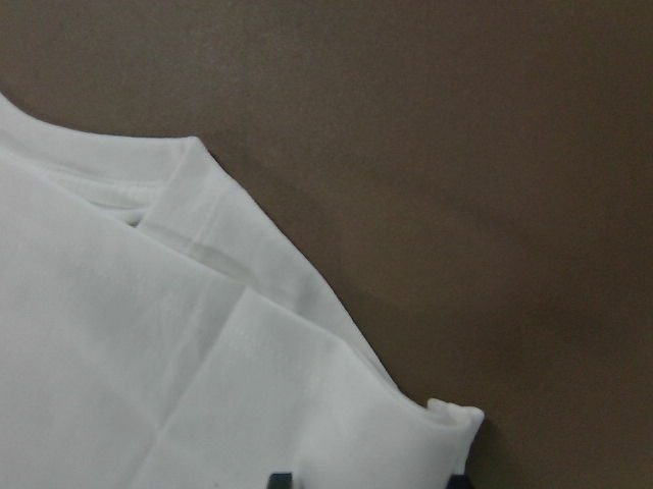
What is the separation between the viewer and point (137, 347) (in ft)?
0.579

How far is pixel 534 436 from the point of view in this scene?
0.154m

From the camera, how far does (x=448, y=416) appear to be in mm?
155

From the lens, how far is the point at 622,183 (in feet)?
0.508

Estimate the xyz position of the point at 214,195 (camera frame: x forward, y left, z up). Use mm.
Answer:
(174, 42, 18)

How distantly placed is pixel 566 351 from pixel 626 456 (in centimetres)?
3.7

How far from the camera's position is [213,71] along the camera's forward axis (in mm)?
183

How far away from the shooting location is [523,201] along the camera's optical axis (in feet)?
0.524

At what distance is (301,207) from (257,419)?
7.7cm

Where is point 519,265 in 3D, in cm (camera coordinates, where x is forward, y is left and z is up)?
(15.9, -6.5, -0.8)

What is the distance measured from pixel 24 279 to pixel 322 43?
0.149 m

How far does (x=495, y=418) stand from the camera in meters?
0.157

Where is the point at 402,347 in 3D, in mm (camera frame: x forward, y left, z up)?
(163, -26, -36)

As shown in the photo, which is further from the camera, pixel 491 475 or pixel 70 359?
pixel 70 359

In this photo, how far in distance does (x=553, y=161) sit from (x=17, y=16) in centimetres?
22.4

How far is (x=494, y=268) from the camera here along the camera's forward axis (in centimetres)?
16.0

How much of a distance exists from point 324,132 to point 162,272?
8.0 centimetres

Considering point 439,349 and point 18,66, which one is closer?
point 439,349

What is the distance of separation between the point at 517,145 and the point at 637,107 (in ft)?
0.130

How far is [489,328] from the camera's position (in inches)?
6.25

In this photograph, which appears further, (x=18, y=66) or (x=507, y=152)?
(x=18, y=66)
